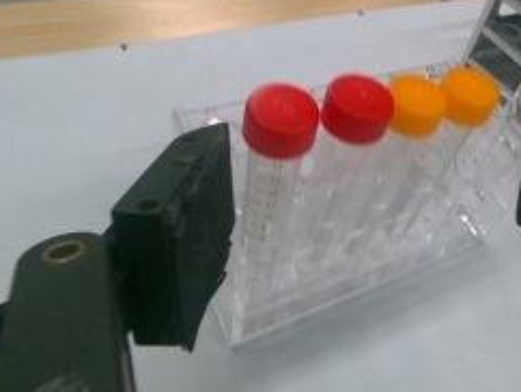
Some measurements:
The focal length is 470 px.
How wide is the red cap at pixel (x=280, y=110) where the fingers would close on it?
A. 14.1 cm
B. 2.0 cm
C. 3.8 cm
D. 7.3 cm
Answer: B.
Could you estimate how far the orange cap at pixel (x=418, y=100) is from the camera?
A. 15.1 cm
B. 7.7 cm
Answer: A.
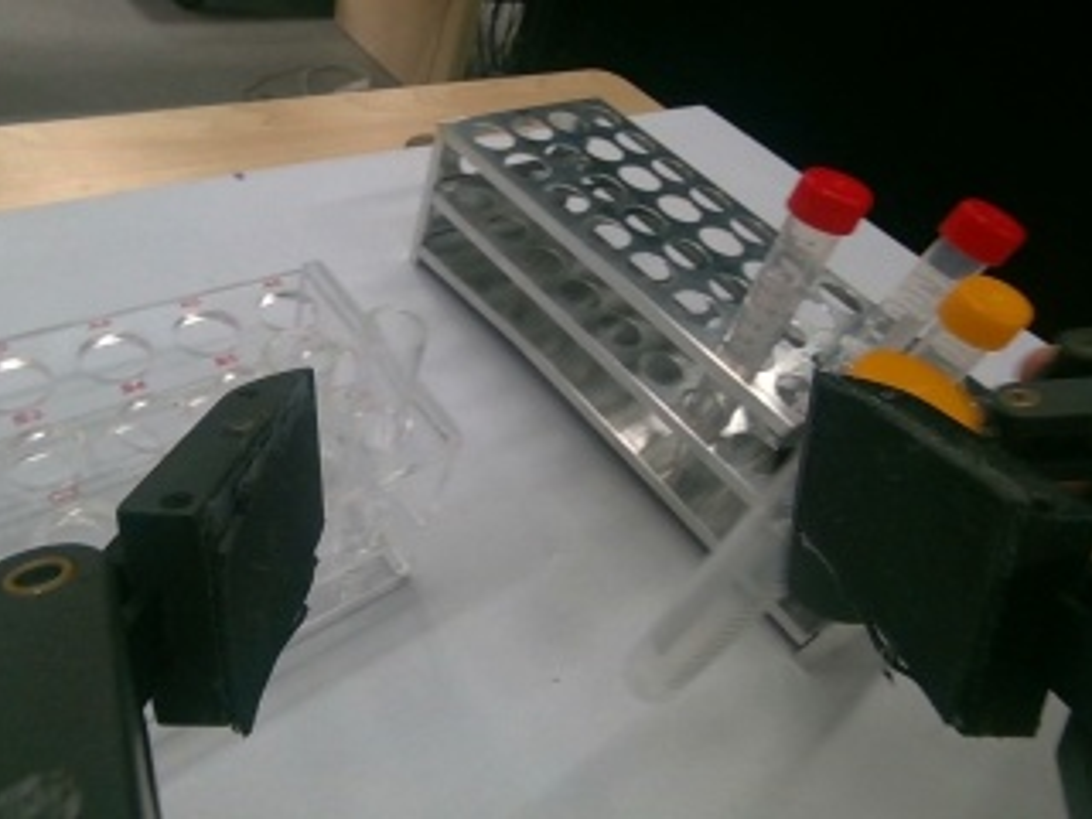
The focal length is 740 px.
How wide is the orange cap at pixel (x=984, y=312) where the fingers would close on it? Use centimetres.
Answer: 2.0 cm
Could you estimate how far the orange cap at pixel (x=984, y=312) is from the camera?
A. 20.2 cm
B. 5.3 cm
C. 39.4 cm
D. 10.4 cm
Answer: A.
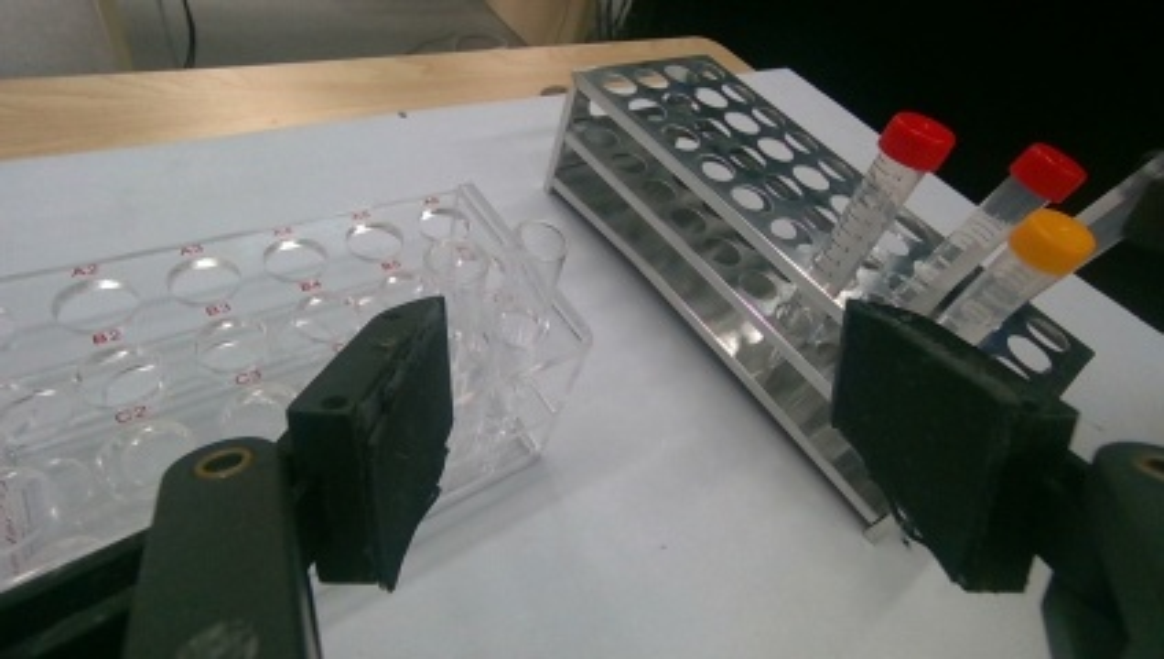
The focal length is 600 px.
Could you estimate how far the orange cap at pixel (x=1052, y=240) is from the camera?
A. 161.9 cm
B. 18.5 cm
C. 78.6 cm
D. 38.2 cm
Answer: B.
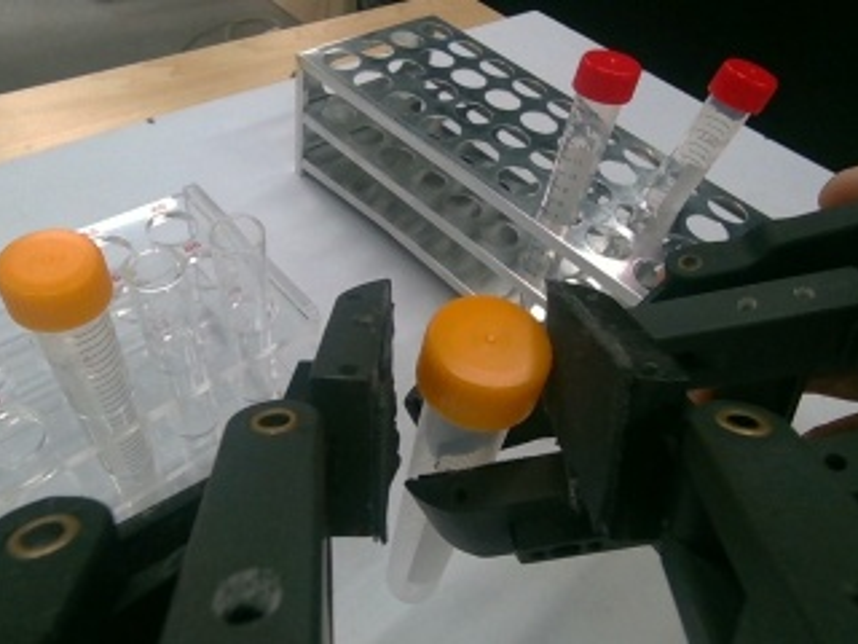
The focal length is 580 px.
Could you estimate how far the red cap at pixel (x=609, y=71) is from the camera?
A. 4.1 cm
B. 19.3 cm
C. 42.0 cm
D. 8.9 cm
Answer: B.
